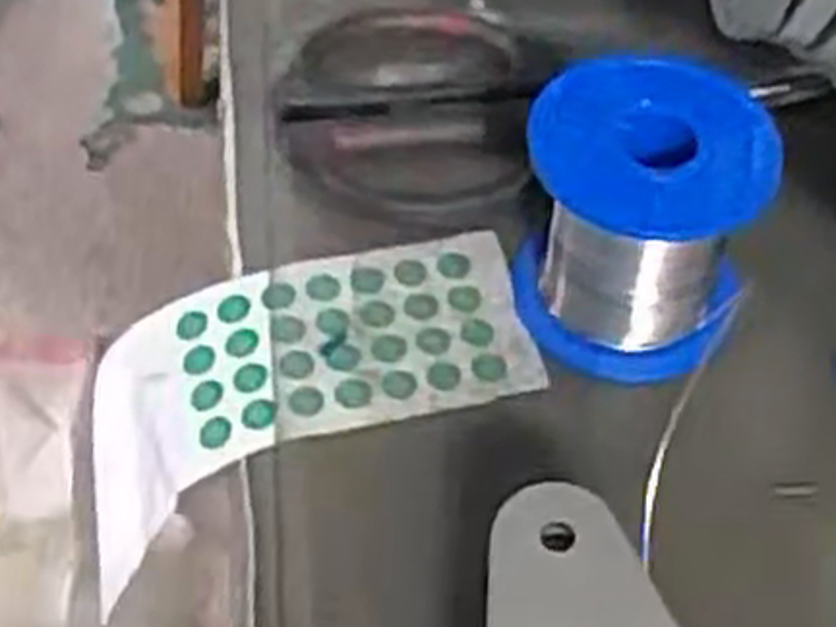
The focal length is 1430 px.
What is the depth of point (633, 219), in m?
0.361
